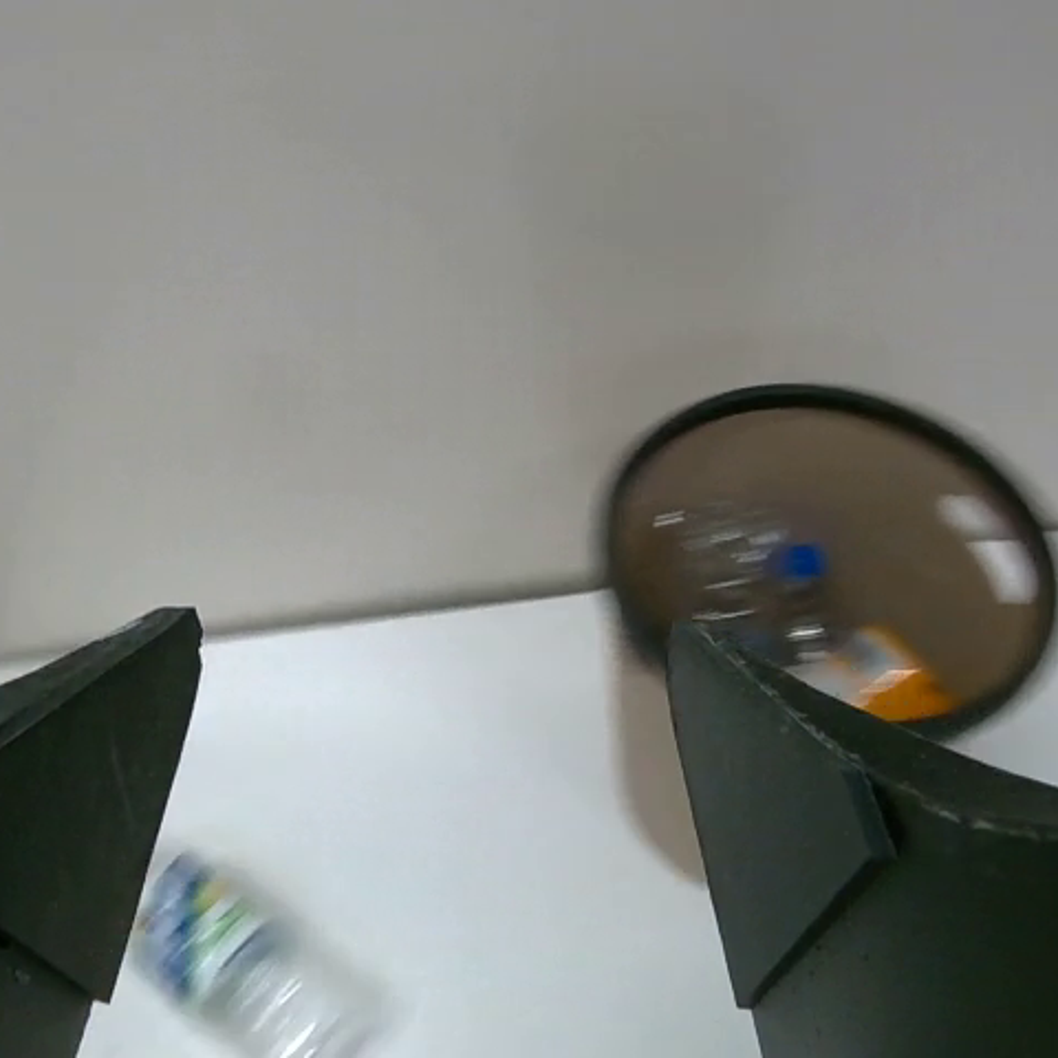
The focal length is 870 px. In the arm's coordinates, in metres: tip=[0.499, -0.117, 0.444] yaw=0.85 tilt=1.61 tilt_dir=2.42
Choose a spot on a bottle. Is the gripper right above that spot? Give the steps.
Bottle: pixel (225, 957)
Where the gripper would land: below the picture
Gap right in the picture ≈ -0.153 m
Gap up in the picture ≈ 0.052 m
Picture right, in the arm's axes = (cos(yaw), sin(yaw)) = (cos(0.85), sin(0.85)) = (0.660, 0.751)
Picture up, in the arm's axes = (-sin(yaw), cos(yaw)) = (-0.751, 0.660)
Move = gap right × picture right + gap up × picture up = -0.153 × (0.660, 0.751) + 0.052 × (-0.751, 0.660) = (-0.140, -0.081) m
New position = tip + move = (0.499, -0.117) + (-0.140, -0.081) = (0.359, -0.198) m
Length of the move = √((-0.140)² + (-0.081)²) = 0.162 m
Lined up (within 0.02 m)? 0.162 ≥ 0.02, so no
